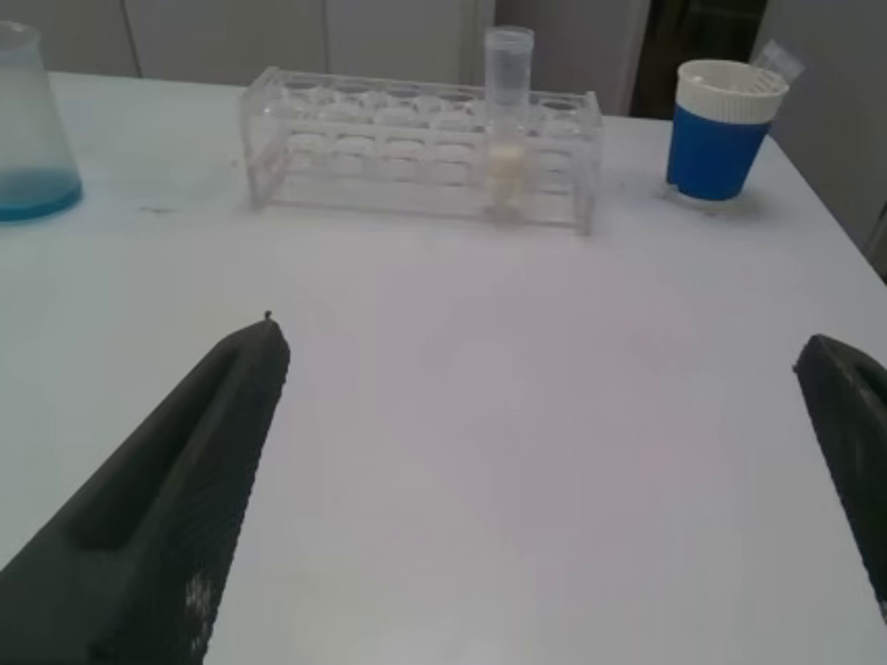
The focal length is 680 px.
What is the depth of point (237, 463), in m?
0.097
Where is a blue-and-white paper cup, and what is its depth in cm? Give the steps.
Pixel: (728, 94)
Opposite edges: (719, 200), (735, 62)
Size in the image = sqrt((735 - 719)^2 + (200 - 62)^2) = 139 px
Real size ≈ 10.0 cm
Depth = focal length * real size / size in the image = 680 * 10.0 / 139 = 48.9 cm
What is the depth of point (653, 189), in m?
0.534
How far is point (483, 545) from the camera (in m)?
0.272
